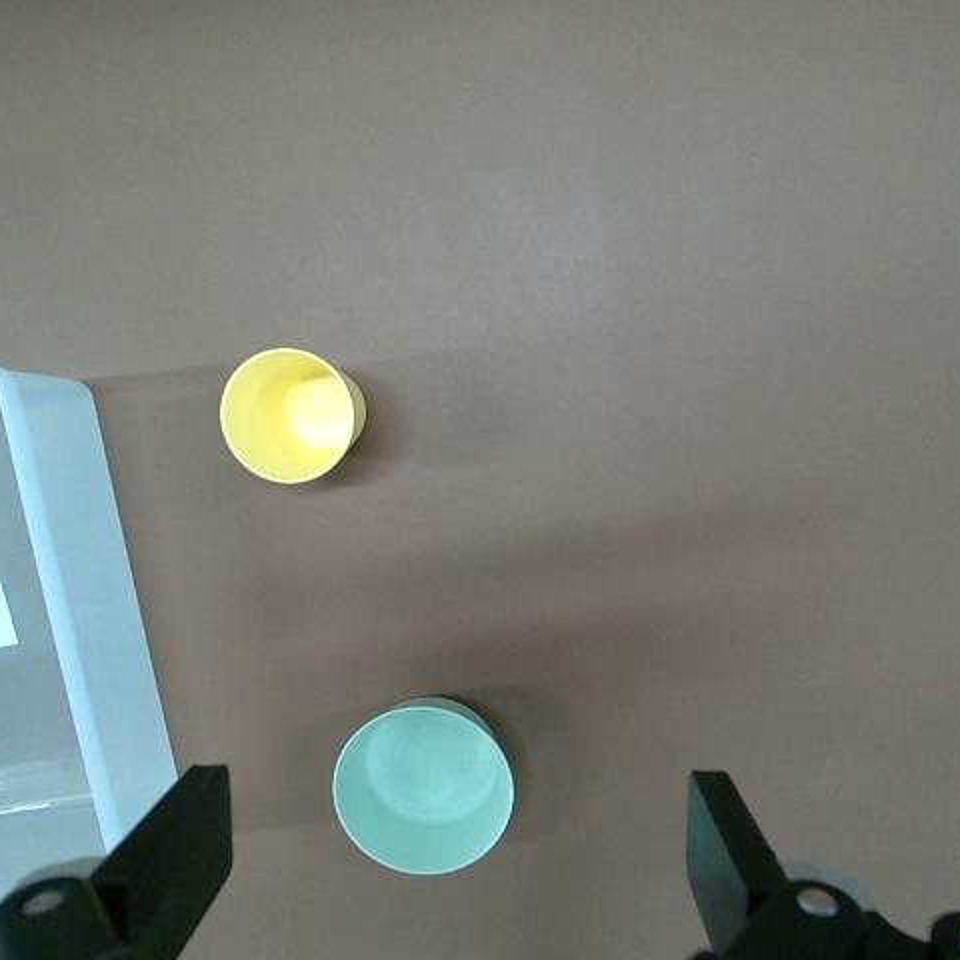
Wider than 10 in? I mean the bowl near (425, 791). Reply YES or NO. Answer: NO.
Tell me the distance between the camera and the bowl near (425, 791). Answer: 22.2 in.
What's the camera's distance to the cup near (291, 419)? Answer: 20.5 in.
